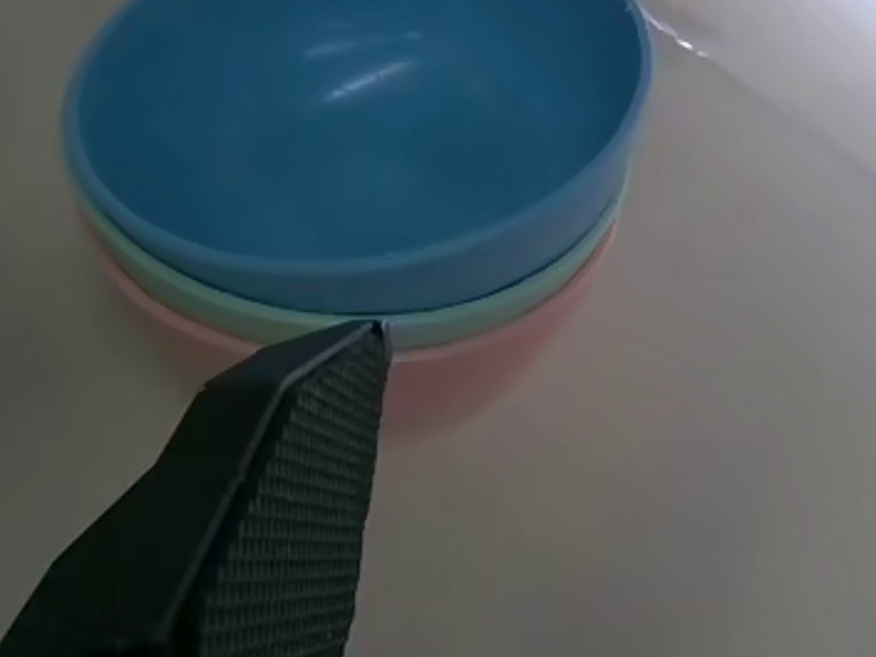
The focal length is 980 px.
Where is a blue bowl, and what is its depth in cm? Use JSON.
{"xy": [361, 105], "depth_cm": 30.8}
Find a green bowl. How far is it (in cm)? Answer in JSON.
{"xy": [544, 273], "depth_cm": 23.9}
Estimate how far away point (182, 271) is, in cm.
21.0
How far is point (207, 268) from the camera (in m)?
0.205
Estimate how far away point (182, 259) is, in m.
0.205
